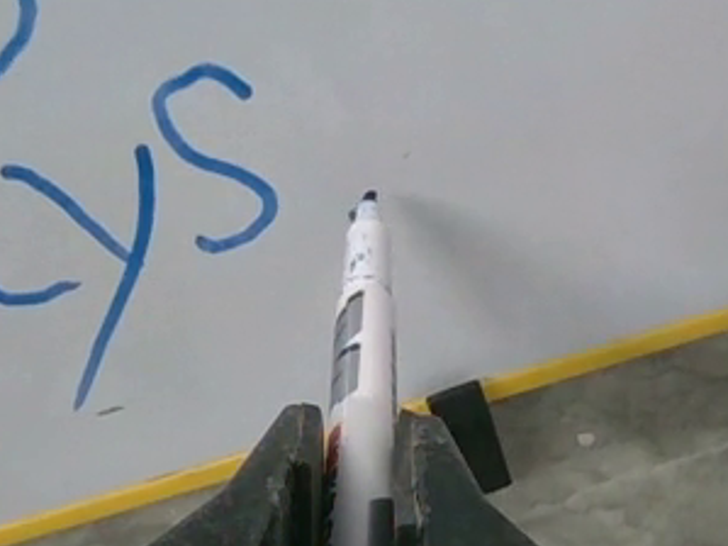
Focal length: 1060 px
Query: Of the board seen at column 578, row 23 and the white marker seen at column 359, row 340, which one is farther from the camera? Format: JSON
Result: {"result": "board"}
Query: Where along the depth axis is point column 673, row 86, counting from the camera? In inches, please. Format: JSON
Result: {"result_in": 8.4}
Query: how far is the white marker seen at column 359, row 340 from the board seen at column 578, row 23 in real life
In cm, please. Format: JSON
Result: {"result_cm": 8.1}
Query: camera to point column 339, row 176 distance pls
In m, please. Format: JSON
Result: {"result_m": 0.215}
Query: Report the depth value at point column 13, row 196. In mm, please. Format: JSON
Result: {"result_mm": 209}
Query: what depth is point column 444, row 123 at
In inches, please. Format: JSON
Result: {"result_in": 8.3}
